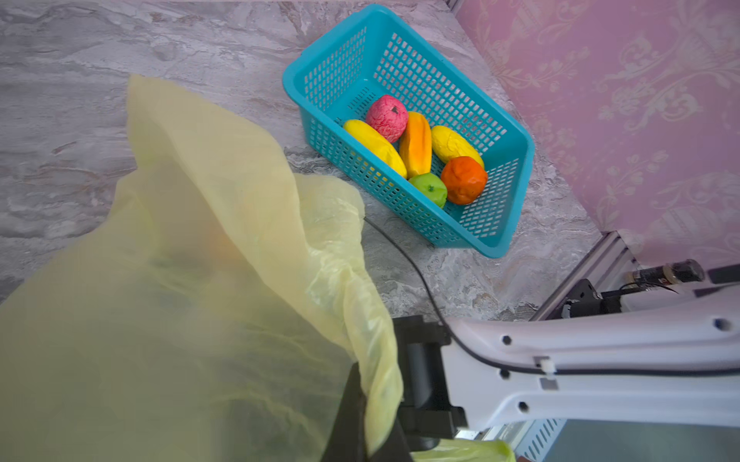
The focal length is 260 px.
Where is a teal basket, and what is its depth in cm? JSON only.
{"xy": [371, 60], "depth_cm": 47.0}
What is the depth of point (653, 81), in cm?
51.1
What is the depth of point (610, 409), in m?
0.139
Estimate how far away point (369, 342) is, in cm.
8.7
